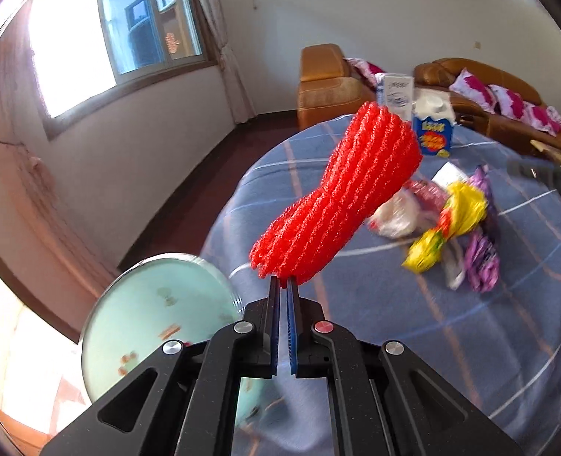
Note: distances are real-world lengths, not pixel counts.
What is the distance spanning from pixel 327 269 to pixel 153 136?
58.68 inches

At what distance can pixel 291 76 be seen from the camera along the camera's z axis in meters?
2.11

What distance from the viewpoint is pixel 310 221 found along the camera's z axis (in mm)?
108

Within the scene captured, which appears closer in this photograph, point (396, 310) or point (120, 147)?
point (396, 310)

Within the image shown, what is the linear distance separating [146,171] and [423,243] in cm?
146.0

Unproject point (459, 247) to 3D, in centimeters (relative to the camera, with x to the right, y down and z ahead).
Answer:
(16.7, 1.9, 16.4)

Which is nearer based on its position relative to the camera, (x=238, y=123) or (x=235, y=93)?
(x=235, y=93)

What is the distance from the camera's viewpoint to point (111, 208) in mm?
966

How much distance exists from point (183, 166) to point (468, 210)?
5.749 ft

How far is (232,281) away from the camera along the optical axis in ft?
0.69

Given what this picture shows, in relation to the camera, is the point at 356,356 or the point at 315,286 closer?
the point at 356,356

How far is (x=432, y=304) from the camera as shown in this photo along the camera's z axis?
5.79 inches

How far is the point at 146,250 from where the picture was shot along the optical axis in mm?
1216

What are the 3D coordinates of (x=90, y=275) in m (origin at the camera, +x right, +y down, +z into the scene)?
(-0.811, 0.202, 0.703)

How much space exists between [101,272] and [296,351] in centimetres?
106.4

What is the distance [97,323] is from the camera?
19.9 cm

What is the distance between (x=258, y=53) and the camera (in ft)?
6.38

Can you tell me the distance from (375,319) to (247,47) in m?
2.71

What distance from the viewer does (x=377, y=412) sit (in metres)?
0.04

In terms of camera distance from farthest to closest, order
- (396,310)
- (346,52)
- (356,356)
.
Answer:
(346,52)
(396,310)
(356,356)

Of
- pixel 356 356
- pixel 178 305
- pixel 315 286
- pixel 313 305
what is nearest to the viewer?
pixel 356 356

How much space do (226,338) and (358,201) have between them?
0.08 m

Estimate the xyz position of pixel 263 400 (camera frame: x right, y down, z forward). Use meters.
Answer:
(-0.015, 0.154, 0.160)
